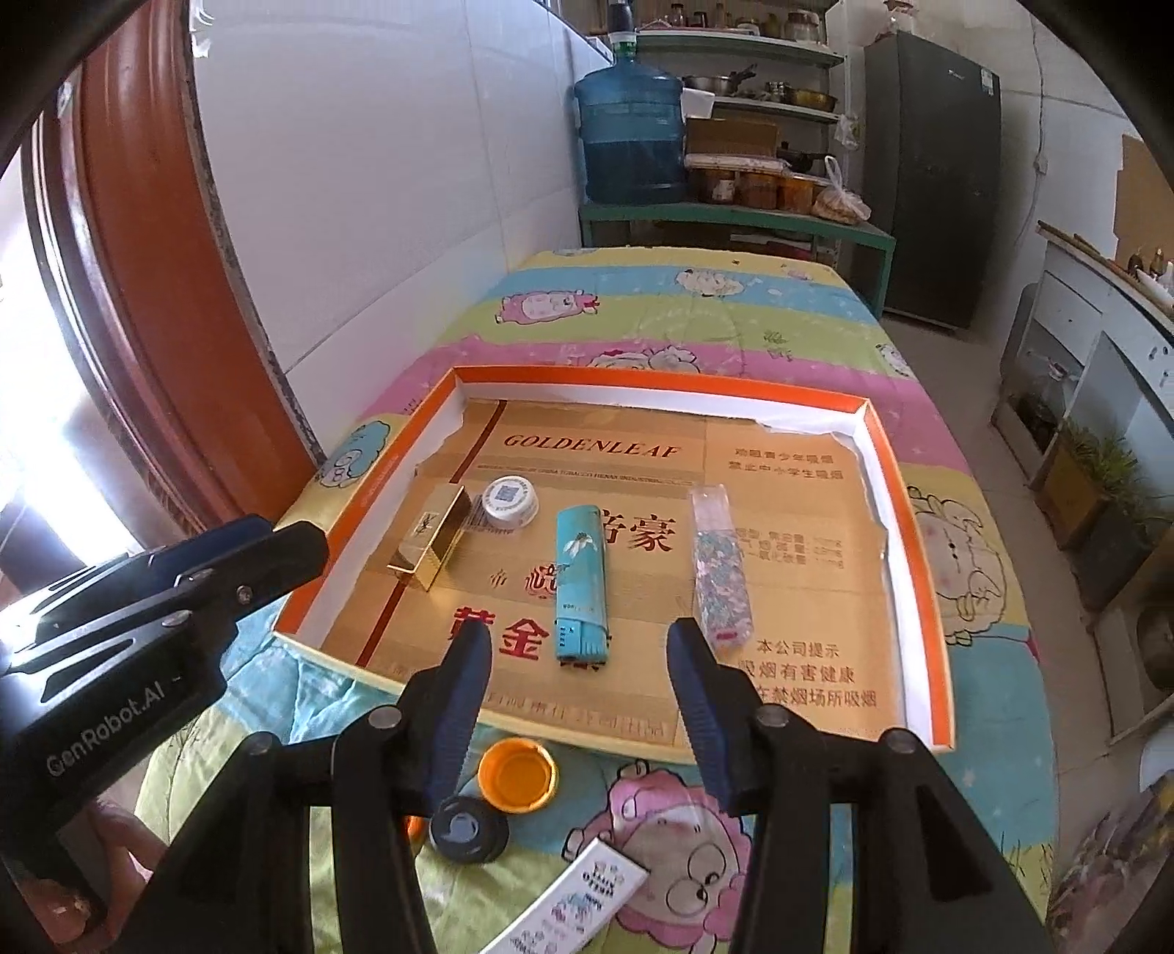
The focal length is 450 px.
Which is the more distant of the bedspread seen at (661, 309) and the tray seen at (907, 558)?
The bedspread, it's more distant.
0.05 m: is the teal lighter seen at (582, 580) wider than that? Reply YES or NO.
NO
Depth reading at the orange cap seen at (516, 775)?
About 0.154 m from the camera.
From this photo, how wide is the white jar seen at (507, 501)?
My estimate is 0.030 m.
Work out how far the teal lighter seen at (582, 580) is from the camera's viewpoint.
The camera is 0.201 m from the teal lighter seen at (582, 580).
In three-dimensional space, how far apart are the orange cap seen at (516, 775) and the glitter tube seen at (720, 569)?
approx 0.121 m
